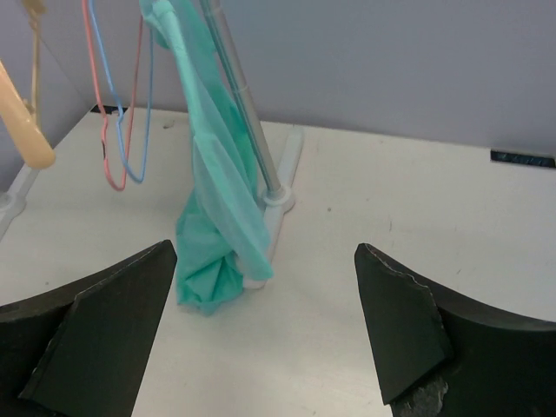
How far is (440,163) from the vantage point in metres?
0.659

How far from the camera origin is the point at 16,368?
62mm

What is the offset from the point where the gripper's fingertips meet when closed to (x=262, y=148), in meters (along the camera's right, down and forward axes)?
(-0.018, -0.118, 0.380)

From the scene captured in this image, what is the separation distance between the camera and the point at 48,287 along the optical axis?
60.6 cm

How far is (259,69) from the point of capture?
2.303 feet

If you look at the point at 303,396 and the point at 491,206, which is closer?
the point at 303,396

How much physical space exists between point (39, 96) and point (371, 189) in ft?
2.677

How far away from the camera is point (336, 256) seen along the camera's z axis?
57.2 centimetres

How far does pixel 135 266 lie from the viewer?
114mm

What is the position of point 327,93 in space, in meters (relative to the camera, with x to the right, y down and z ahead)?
(0.102, -0.247, 0.697)

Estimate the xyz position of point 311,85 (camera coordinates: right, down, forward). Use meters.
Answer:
(0.068, -0.262, 0.694)

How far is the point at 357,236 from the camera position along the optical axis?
589mm

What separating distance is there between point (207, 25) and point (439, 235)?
0.471 metres

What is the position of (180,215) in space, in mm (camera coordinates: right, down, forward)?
(-184, 4, 639)

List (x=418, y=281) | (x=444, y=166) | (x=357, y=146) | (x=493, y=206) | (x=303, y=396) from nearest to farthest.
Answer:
(x=418, y=281) → (x=303, y=396) → (x=493, y=206) → (x=444, y=166) → (x=357, y=146)

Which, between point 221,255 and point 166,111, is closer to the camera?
point 221,255

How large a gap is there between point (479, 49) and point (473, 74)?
4.2cm

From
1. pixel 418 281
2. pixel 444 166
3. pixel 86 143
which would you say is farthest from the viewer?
pixel 86 143

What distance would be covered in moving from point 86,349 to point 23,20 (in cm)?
97.5

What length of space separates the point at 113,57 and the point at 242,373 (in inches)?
29.86

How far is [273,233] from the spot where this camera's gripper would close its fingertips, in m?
0.443

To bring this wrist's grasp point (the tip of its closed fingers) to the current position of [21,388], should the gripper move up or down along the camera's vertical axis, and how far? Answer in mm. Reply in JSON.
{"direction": "down", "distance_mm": 17}

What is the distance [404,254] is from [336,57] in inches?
14.84

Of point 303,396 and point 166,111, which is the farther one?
point 166,111

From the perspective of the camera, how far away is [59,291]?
9.2 centimetres

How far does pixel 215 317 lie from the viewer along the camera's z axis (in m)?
0.535

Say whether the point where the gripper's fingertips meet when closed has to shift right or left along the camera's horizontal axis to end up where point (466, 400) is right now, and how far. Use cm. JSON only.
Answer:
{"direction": "right", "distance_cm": 4.5}
